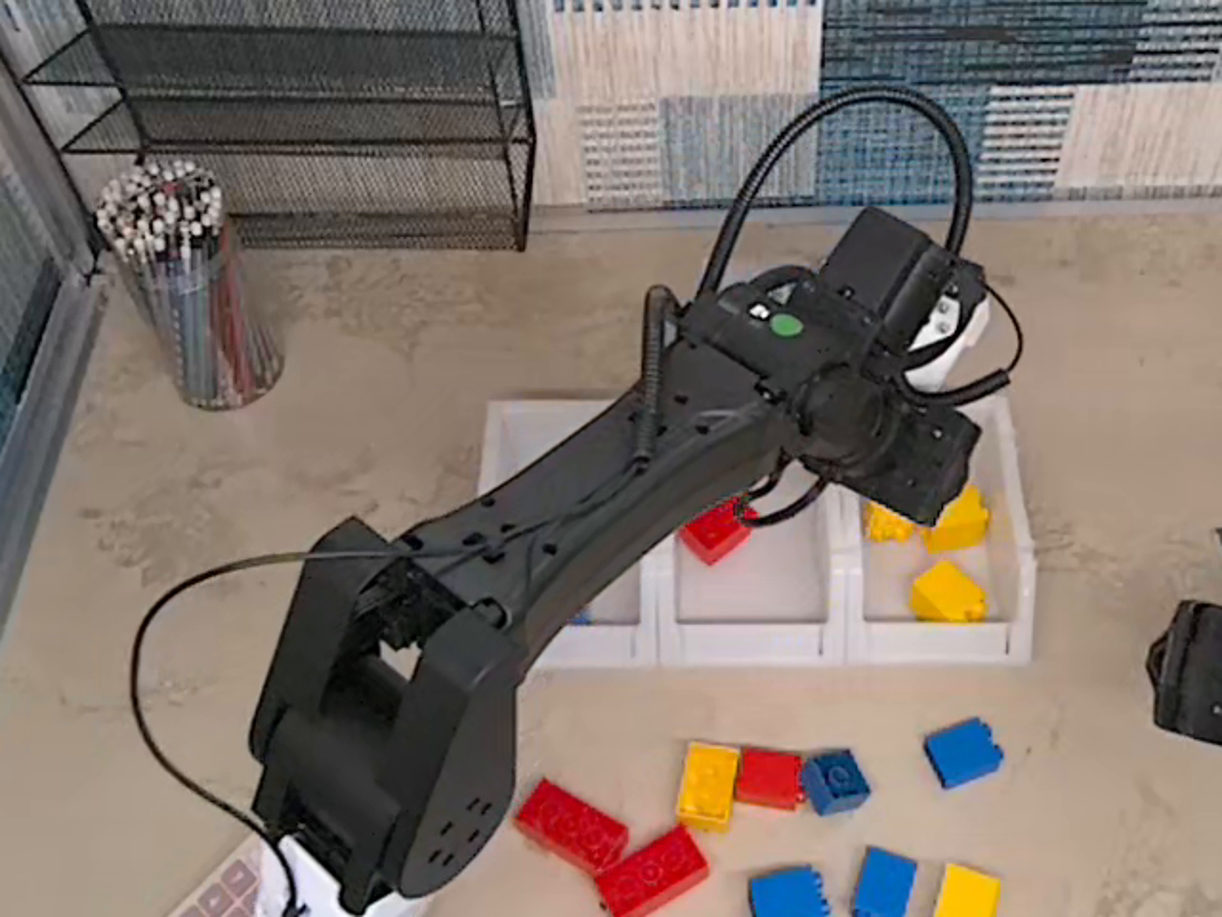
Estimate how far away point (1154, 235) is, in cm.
121.9
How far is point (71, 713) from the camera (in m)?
0.955
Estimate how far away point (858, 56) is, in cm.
115.1
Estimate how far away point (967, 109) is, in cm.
119.5
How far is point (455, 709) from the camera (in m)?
0.513
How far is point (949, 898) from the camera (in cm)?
84.2
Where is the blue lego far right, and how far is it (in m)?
(963, 753), 0.918 m
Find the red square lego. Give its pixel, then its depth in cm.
(764, 776), 91.2 cm
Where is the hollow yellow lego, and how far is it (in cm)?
(709, 795), 90.5 cm
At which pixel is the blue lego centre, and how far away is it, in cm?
(787, 904), 86.1 cm
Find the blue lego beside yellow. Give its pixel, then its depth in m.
(886, 879), 0.872 m
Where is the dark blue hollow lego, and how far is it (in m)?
(837, 780), 0.889 m
